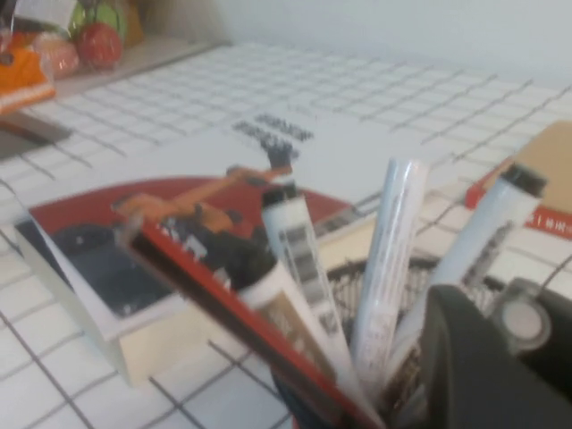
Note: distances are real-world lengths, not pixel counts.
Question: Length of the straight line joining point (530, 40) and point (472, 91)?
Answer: approximately 9.6 cm

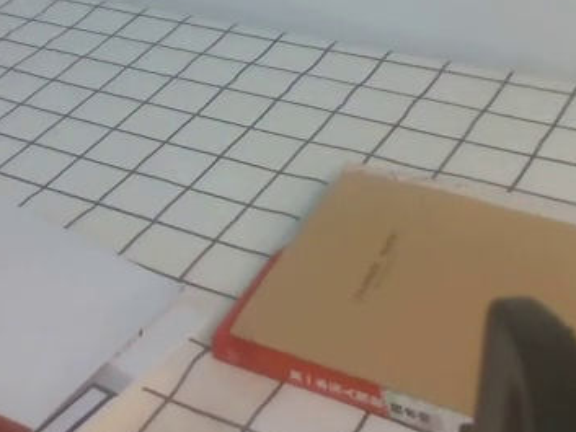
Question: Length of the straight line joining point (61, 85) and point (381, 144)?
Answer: approximately 26.5 cm

